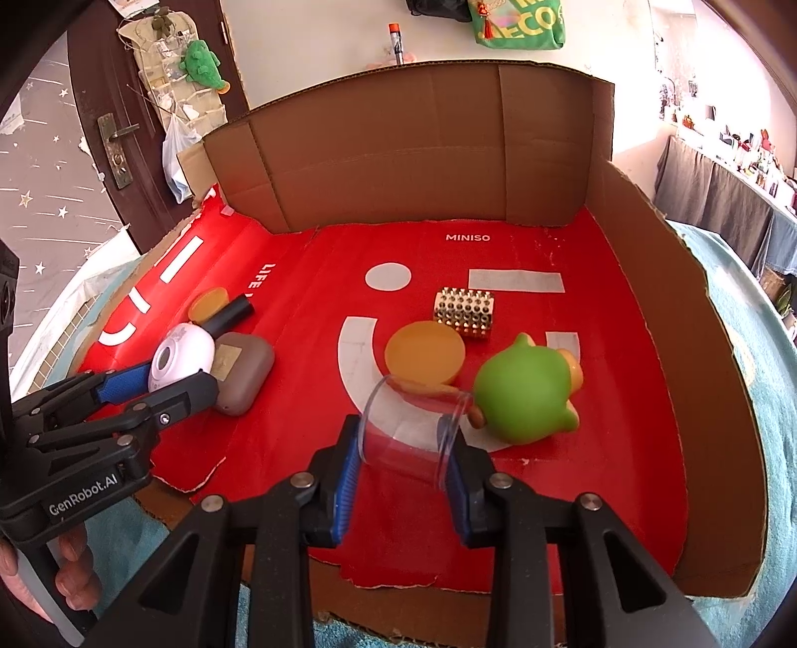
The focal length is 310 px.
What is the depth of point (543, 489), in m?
0.107
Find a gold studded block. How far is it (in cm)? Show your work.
Pixel: (463, 309)
Edges: (434, 309), (493, 315)
Apparent size = sqrt((493 - 434)**2 + (315 - 309)**2) = 59 px
Real size ~ 3.0 cm
Distance = focal length * real size / apparent size = 310 * 3.0 / 59 = 15.8 cm
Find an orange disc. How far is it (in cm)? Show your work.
Pixel: (424, 352)
Edges: (387, 342), (463, 361)
Apparent size = sqrt((463 - 387)**2 + (361 - 342)**2) = 78 px
Real size ~ 3.8 cm
Distance = focal length * real size / apparent size = 310 * 3.8 / 78 = 15.1 cm
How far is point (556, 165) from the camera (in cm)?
17.9
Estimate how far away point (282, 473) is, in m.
0.129
